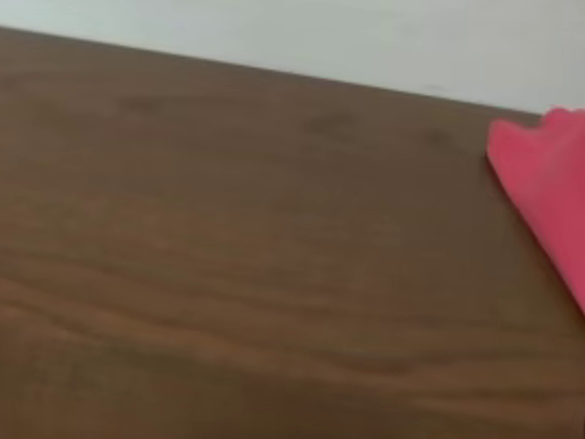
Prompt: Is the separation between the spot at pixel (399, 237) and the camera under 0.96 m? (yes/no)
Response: yes

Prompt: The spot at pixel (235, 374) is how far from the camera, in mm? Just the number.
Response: 325

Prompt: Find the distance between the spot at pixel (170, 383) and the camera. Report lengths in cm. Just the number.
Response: 31.5

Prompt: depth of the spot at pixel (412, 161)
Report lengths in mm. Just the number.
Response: 513

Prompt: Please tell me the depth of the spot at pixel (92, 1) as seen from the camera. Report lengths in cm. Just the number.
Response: 56.9

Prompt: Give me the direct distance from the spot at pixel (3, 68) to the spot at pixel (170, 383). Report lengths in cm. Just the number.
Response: 34.0

